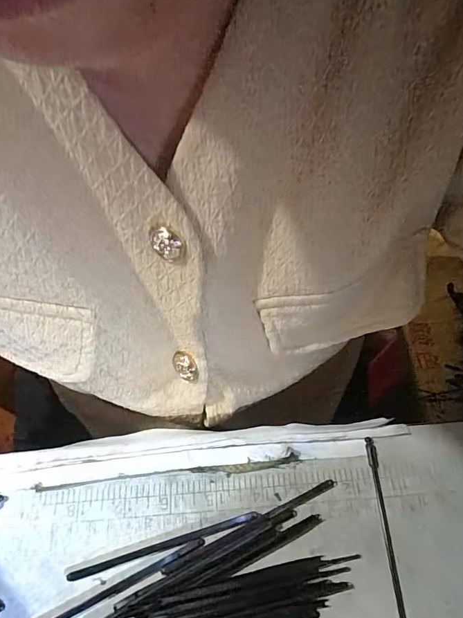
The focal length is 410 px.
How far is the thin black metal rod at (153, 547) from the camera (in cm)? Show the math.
Opposite edges: (66, 575), (261, 514)
Real size ≈ 10.8 cm
Size in pixels = √((261 − 66)² + (575 − 514)²) = 204 px
Distance from the camera = focal length × real size ÷ size in pixels = 410 × 10.8 ÷ 204 = 21.7 cm
